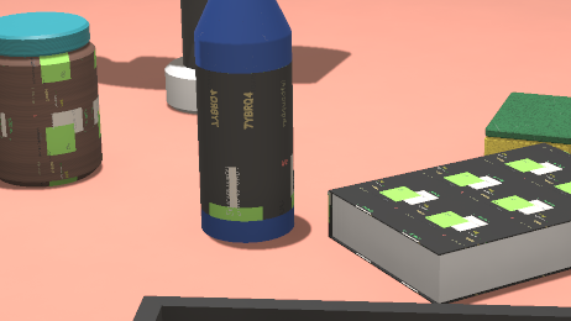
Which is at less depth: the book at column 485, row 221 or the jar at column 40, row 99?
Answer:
the book
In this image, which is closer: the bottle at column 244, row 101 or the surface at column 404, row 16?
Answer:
the bottle at column 244, row 101
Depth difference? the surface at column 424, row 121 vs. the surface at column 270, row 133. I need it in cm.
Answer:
approx. 25.2 centimeters
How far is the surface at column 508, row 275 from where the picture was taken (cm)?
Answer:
approx. 79.8 centimeters
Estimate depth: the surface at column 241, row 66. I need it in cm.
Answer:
approx. 82.7 centimeters
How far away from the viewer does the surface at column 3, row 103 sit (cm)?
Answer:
approx. 94.7 centimeters
